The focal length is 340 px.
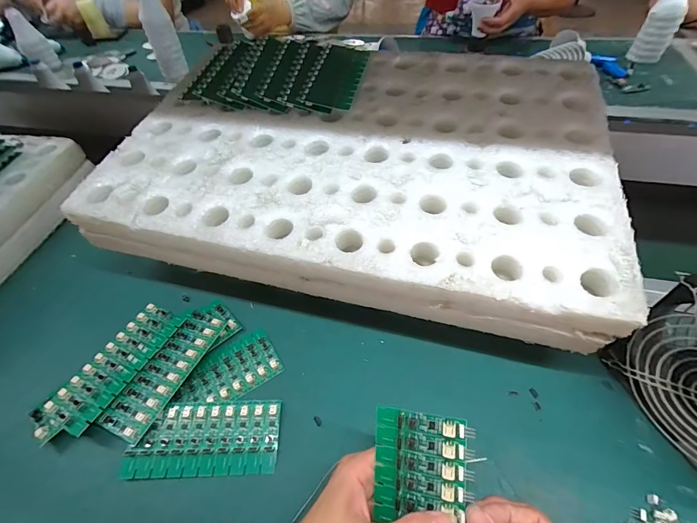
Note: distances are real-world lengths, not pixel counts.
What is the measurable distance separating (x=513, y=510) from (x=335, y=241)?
0.24 metres

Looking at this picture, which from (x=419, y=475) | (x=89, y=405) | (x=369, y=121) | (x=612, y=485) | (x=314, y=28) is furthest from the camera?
(x=314, y=28)

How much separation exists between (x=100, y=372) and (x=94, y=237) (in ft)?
0.49

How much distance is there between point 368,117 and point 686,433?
43.8 centimetres

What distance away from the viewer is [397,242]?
31.4cm

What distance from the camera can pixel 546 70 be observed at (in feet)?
1.43

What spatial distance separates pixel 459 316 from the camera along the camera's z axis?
12.46 inches

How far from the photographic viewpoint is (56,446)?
1.059 feet

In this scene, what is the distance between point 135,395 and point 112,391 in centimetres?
2.5

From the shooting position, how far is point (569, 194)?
0.33 m

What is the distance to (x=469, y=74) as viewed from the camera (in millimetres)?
446

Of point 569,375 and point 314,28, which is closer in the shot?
point 569,375

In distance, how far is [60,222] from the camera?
1.808 ft

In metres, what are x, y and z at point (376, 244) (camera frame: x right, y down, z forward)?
(0.026, -0.016, 0.313)

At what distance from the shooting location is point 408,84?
449 mm

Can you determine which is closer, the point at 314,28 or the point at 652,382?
the point at 652,382

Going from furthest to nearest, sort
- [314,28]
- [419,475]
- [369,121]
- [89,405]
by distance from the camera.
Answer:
[314,28]
[369,121]
[89,405]
[419,475]

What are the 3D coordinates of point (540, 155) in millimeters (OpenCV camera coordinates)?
(202, -111, 357)

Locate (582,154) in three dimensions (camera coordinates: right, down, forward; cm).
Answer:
(24.3, -11.2, 35.3)

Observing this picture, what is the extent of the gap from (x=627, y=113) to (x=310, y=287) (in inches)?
30.12

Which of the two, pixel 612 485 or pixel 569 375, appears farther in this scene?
pixel 569 375

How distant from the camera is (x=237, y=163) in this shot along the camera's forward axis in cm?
39.0

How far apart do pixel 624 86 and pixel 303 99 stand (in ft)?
2.40
